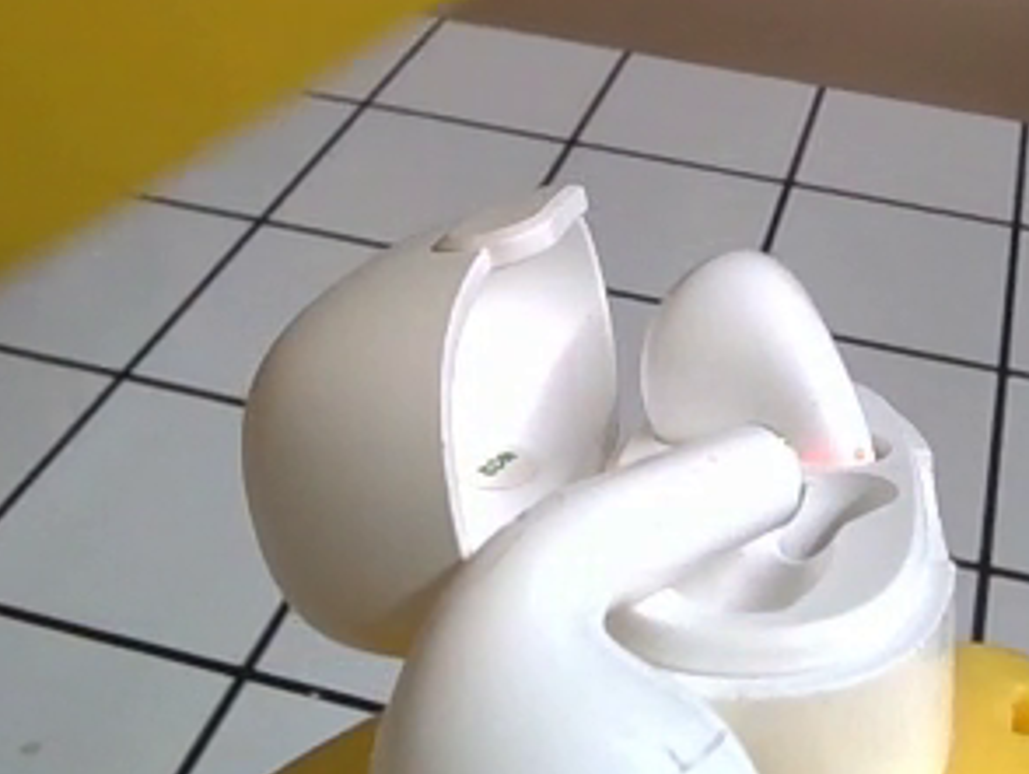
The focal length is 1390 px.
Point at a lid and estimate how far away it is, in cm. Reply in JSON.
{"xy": [411, 439], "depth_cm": 6.9}
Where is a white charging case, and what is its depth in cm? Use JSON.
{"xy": [806, 702], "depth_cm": 6.4}
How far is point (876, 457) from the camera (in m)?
0.084
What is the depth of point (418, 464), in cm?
6.9
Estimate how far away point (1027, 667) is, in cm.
8.5
